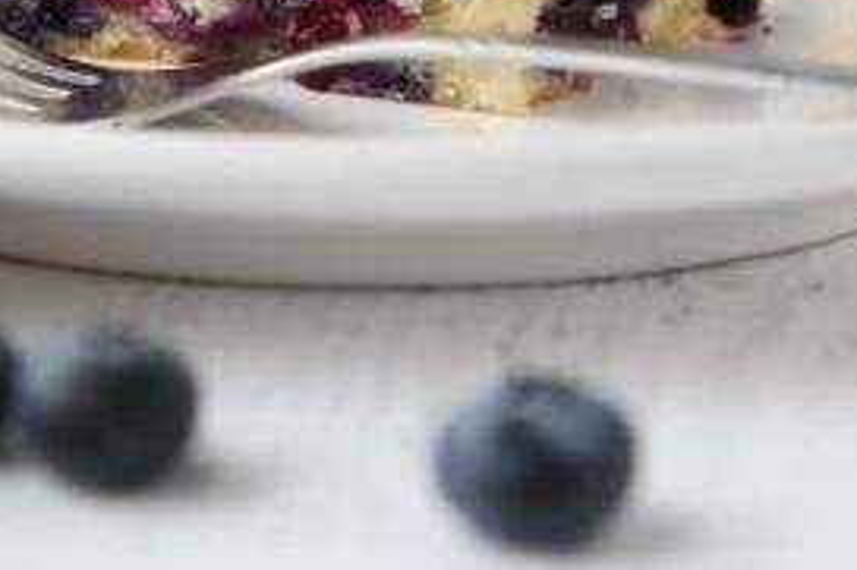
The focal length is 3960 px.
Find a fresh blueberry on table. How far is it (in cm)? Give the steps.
Pixel: (537, 464)
Edge pixels: (439, 464), (631, 464)
Size in pixels = 631 − 439 = 192 px
Real size ≈ 1.6 cm
Depth = focal length × real size ÷ size in pixels = 3960 × 1.6 ÷ 192 = 33.0 cm
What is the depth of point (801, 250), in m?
0.39
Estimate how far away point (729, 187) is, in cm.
36.2
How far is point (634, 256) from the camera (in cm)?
38.2
